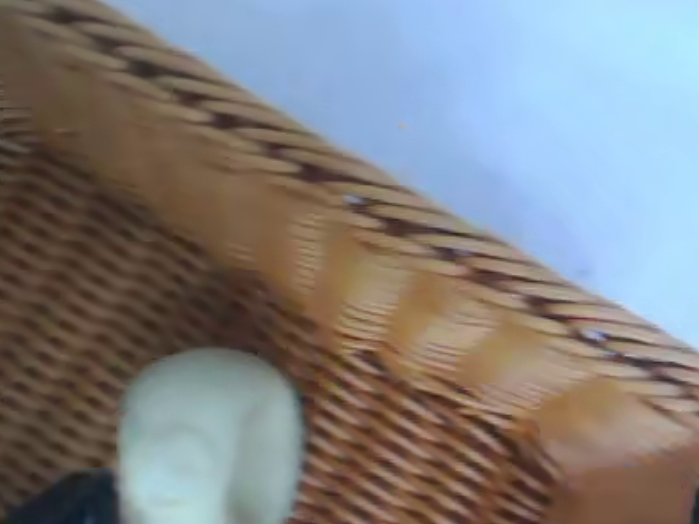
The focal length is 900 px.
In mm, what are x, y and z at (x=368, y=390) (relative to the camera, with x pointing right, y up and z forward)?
(6, -39, 270)

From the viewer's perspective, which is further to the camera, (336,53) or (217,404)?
(336,53)

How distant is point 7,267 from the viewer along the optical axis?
280mm

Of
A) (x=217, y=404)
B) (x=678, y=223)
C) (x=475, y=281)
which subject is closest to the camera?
(x=475, y=281)

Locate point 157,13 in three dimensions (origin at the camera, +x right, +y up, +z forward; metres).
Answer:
(-0.060, 0.079, 0.298)

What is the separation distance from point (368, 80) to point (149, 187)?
0.257ft

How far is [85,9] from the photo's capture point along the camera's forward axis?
0.706 ft

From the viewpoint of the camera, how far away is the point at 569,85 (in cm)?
29.1

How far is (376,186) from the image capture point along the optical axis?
200 mm

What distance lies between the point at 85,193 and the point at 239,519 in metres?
0.114

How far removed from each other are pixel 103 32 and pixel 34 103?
5.9 cm

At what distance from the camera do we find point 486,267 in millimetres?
194

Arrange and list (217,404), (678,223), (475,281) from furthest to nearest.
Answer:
(678,223), (217,404), (475,281)

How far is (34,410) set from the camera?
0.272 m

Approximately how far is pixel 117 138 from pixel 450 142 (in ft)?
0.336

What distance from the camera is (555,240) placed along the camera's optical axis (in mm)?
280

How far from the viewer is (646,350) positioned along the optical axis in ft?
0.606

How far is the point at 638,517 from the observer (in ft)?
0.700

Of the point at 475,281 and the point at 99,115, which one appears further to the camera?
the point at 99,115

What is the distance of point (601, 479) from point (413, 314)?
68 millimetres

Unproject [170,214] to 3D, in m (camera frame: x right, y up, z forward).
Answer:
(-0.053, 0.014, 0.273)

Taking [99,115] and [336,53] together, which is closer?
[99,115]

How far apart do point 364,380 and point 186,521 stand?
71 mm
